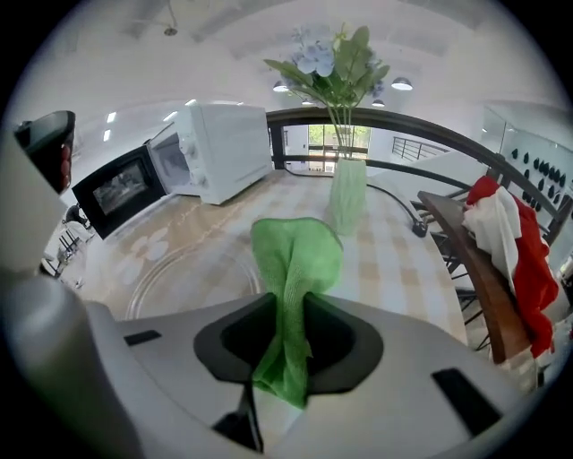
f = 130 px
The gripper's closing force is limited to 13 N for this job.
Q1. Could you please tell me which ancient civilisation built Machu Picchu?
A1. The Inca

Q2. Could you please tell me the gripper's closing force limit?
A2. 13 N

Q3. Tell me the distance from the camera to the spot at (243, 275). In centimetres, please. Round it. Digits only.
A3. 18

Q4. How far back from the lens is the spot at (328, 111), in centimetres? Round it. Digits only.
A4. 45

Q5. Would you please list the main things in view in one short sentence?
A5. There is a green cloth in the gripper, a white microwave, a round clear plate, a vase of flowers, a checked table surface, and red and white fabric on a wooden seat.

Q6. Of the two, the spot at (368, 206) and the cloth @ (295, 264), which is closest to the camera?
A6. cloth @ (295, 264)

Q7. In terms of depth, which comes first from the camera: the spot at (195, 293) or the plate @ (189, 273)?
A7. spot at (195, 293)

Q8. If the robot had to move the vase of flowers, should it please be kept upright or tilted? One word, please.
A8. Upright

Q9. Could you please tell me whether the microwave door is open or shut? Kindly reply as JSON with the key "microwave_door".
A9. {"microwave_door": "open"}

